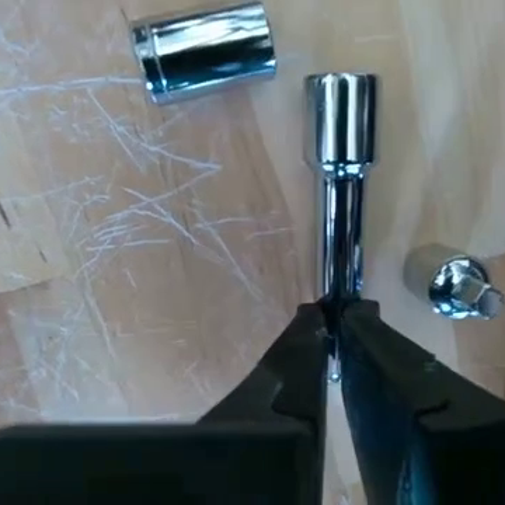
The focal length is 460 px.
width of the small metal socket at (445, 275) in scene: 0.014m
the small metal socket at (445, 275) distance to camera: 0.103m
